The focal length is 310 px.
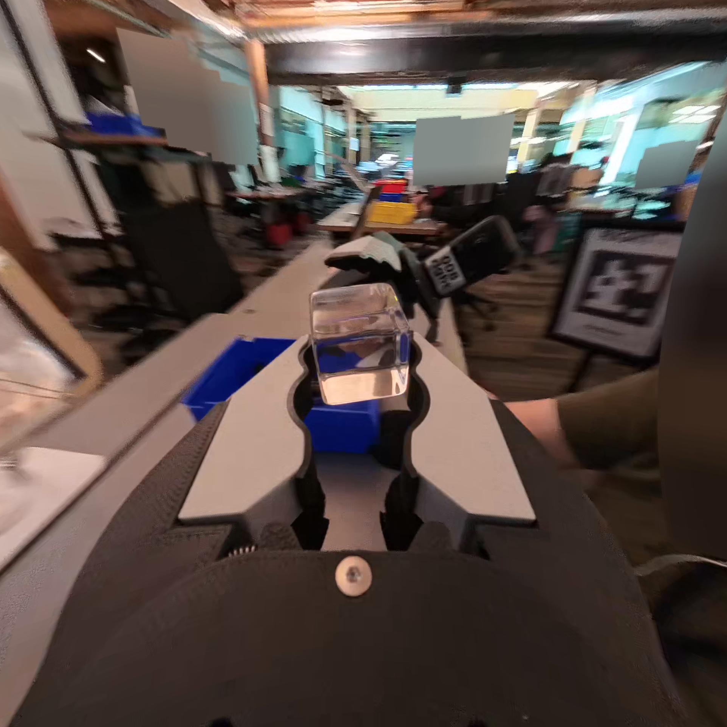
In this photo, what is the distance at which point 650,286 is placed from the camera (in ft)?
2.156

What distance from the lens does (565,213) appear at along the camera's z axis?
3991mm

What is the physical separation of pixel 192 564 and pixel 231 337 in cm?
84.3

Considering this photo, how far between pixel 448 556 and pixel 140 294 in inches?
132.70

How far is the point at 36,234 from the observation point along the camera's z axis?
12.532 ft

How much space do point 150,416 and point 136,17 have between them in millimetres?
7093

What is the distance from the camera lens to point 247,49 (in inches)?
192.84

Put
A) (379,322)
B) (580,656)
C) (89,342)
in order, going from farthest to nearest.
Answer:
(89,342) > (379,322) > (580,656)

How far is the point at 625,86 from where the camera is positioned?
4874 mm

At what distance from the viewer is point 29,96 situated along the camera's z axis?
3.648 m

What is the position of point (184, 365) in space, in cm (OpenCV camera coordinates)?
(-41.6, 0.6, 71.0)

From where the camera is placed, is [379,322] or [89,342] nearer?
[379,322]

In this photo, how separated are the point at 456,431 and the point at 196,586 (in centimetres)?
6.4

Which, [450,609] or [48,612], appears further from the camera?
[48,612]

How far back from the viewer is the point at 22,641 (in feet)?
0.981

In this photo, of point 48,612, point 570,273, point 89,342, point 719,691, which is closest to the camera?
point 719,691

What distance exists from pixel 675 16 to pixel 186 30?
6.839 metres

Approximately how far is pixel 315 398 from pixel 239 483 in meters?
0.439

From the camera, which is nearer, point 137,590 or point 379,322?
point 137,590

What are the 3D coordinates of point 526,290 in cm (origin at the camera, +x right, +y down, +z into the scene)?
(172.8, -77.5, 323.3)

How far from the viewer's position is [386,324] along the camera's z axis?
0.123 m

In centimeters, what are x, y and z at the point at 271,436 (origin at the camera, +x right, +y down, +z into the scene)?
(-2.4, 1.9, 8.1)

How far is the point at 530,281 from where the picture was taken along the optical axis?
347.5 cm
